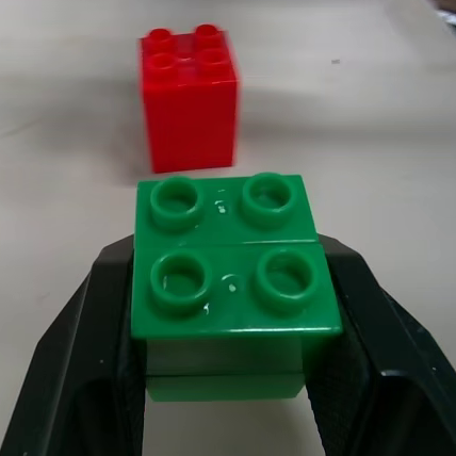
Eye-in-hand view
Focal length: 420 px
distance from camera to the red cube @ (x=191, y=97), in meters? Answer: 0.132
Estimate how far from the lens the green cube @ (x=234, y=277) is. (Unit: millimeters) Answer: 68
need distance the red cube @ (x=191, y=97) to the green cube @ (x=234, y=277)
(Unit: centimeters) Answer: 8.0
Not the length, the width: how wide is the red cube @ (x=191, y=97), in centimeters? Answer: 3.0
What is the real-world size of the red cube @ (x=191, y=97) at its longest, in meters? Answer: 0.046
